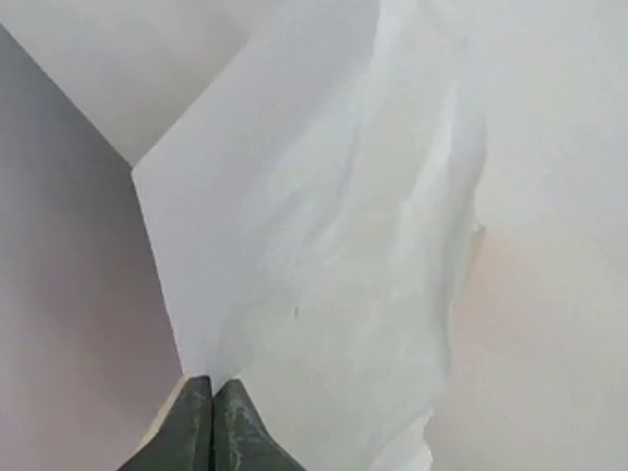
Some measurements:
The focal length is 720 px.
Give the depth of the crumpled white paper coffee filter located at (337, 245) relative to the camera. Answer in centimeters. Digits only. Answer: 16.0
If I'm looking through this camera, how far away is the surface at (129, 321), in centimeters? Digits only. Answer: 35.3
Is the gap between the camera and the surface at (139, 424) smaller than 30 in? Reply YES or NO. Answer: YES.
